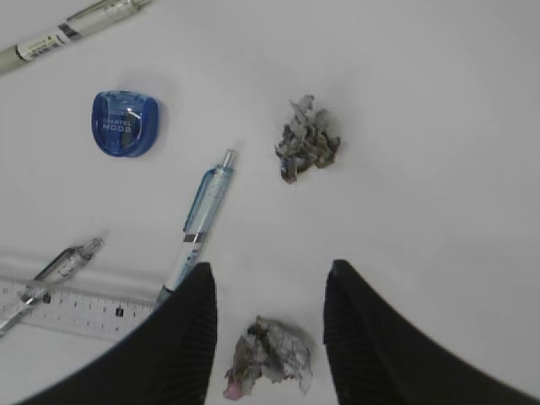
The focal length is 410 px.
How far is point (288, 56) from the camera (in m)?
0.253
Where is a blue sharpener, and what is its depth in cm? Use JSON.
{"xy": [125, 124], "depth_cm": 25.0}
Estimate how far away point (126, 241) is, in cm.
27.3
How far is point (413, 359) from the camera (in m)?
0.072
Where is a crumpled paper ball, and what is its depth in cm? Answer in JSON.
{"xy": [268, 367], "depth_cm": 24.3}
